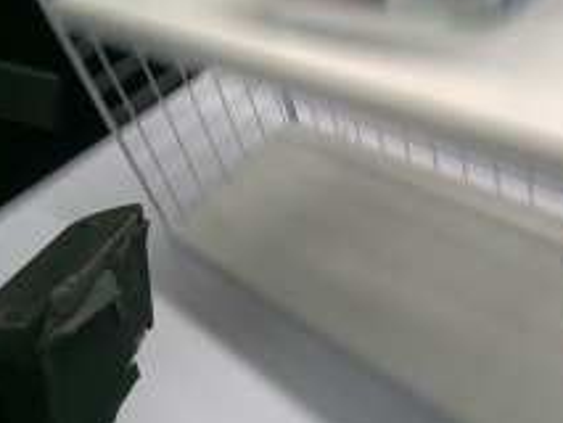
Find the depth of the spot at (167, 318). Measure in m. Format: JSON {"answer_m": 0.418}
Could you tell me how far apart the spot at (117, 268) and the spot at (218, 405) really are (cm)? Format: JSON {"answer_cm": 29.3}
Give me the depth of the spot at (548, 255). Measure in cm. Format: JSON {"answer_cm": 37.1}
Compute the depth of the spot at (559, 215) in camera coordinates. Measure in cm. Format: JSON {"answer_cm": 39.2}
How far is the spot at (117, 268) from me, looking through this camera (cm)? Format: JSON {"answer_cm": 8.6}
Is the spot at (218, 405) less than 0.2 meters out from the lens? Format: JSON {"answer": false}
